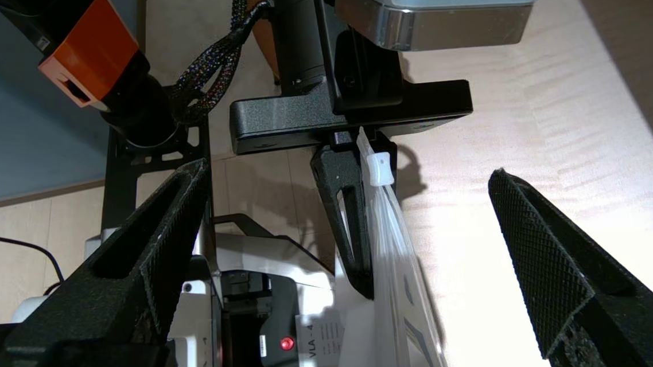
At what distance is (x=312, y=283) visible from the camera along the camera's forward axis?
0.801m

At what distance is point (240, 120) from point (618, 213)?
29.1 cm

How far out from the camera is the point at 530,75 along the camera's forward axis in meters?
0.327

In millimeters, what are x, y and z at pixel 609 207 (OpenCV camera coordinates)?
(214, 18, 280)

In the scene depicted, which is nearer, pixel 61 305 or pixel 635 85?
pixel 61 305

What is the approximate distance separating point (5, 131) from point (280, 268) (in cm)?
75.5

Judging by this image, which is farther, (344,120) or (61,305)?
(344,120)

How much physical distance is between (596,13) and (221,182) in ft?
3.491

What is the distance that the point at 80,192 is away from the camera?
1.259m

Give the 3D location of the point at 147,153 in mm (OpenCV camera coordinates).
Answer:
(-271, -45, 553)

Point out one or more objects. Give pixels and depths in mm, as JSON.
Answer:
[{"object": "bag", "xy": [399, 289], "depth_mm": 139}]

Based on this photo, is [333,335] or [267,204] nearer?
[333,335]

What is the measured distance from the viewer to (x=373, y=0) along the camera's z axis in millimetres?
87

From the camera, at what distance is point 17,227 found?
4.091 ft

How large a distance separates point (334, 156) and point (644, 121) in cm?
29.1

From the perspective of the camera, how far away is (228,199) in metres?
1.185

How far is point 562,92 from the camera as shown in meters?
0.318

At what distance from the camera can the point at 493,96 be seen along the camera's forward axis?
0.324 meters
